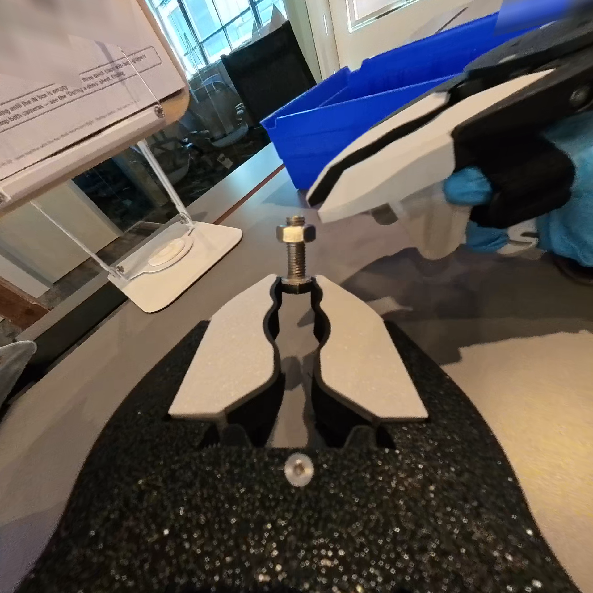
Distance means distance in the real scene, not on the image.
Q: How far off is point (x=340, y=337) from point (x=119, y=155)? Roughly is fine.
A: The distance is about 412 centimetres.
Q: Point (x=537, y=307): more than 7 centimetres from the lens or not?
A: yes
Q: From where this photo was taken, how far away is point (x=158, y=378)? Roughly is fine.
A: The depth is 7 centimetres.
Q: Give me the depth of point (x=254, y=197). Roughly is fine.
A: 44 centimetres, roughly.
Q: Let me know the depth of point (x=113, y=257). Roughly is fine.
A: Its depth is about 279 centimetres.
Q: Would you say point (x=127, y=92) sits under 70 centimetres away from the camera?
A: yes
